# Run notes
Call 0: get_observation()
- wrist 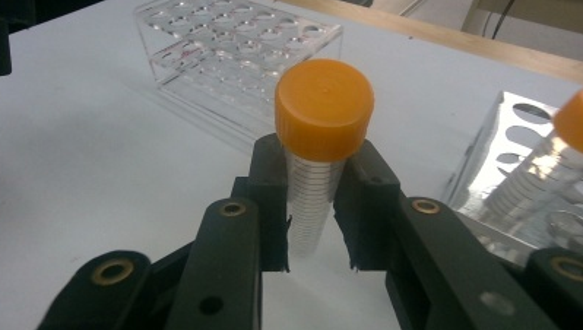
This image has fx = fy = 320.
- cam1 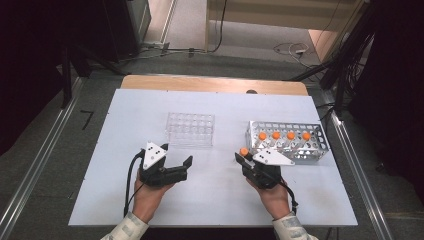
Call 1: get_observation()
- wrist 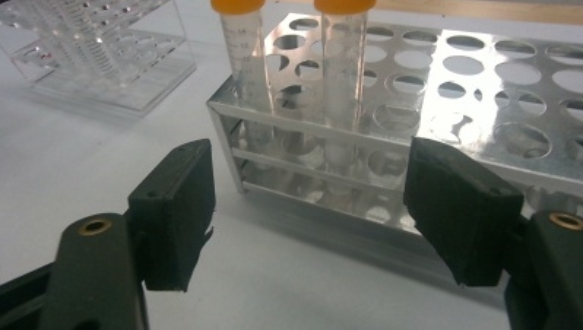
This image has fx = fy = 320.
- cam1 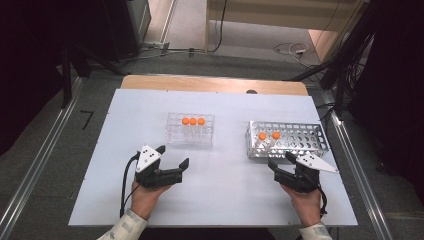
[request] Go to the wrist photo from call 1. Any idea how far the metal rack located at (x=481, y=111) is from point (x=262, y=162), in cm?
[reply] 10.4 cm
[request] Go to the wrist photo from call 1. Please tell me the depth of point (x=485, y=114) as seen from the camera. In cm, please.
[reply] 13.1 cm
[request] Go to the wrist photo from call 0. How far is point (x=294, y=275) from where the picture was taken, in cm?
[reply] 18.4 cm
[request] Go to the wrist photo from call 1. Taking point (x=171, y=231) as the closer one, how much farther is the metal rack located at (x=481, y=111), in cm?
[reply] 6.1 cm
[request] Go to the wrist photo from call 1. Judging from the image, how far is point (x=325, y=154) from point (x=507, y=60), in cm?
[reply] 10.0 cm
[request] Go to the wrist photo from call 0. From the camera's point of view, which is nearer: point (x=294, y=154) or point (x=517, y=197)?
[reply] point (x=294, y=154)
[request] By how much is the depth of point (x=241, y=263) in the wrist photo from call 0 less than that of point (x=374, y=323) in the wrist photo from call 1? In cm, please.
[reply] 9.0 cm
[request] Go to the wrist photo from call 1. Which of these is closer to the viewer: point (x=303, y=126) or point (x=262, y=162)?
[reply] point (x=303, y=126)
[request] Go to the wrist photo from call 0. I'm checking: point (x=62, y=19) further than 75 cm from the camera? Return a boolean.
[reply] false
